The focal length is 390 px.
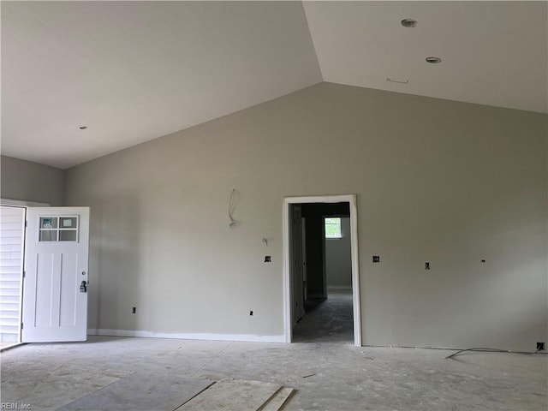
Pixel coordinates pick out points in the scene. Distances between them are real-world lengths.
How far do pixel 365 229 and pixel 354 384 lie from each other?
2.18 meters

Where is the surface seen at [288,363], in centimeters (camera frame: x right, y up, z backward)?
(18, -185, -454)

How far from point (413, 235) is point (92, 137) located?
15.3 ft

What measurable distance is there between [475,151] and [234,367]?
4145 millimetres

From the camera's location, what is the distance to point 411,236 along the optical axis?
5.28m

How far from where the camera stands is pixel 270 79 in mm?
5102

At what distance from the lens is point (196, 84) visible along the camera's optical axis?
4.72 meters

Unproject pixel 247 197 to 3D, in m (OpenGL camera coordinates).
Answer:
(-0.40, 0.12, -5.81)

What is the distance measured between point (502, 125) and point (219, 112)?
391 centimetres

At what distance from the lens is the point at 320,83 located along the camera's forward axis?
5676 millimetres

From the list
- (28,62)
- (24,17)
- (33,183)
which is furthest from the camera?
(33,183)

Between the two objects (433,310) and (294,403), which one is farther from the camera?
(433,310)

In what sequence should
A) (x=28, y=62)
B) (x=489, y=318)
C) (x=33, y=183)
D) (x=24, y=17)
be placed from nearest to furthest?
(x=24, y=17)
(x=28, y=62)
(x=489, y=318)
(x=33, y=183)

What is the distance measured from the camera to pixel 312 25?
3.96 metres

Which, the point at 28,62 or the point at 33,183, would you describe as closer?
the point at 28,62

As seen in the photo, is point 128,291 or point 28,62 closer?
point 28,62

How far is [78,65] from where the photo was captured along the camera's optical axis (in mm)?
3695

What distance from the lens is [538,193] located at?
16.4 feet

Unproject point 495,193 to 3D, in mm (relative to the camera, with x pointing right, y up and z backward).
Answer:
(2917, 164, -5105)

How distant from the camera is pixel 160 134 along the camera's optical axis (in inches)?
240

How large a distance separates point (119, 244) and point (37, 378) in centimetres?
238

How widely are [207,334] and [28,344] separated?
2.57m

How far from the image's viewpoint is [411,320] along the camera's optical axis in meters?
5.18
